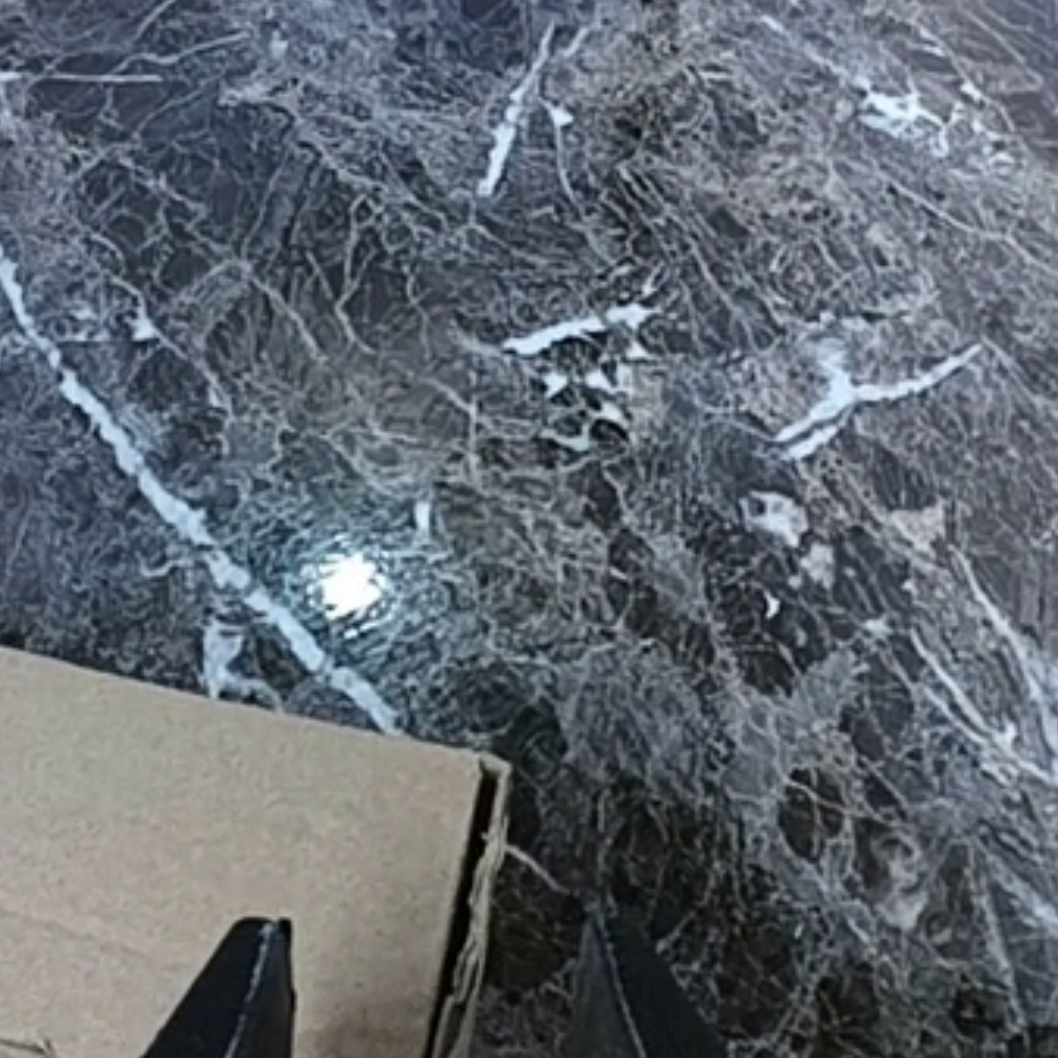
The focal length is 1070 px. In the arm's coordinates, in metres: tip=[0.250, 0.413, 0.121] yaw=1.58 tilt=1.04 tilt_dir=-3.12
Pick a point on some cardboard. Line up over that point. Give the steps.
Cardboard: pixel (7, 840)
Going straight down, the gripper lands at: (442, 979)
Gap right in the picture: about -0.053 m
Gap up in the picture: about 0.013 m
Picture right, in the arm's axes = (cos(yaw), sin(yaw)) = (cos(1.58), sin(1.58)) = (-0.009, 1.000)
Picture up, in the arm's axes = (-sin(yaw), cos(yaw)) = (-1.000, -0.009)
Move = gap right * picture right + gap up * picture up = -0.053 * (-0.009, 1.000) + 0.013 * (-1.000, -0.009) = (-0.013, -0.053) m
Goal = tip + move = (0.250, 0.413) + (-0.013, -0.053) = (0.237, 0.360) m
Length of the move = sqrt((-0.013)^2 + (-0.053)^2) = 0.055 m
Lined up to begin with (within 0.02 m)? 0.055 >= 0.02, so no
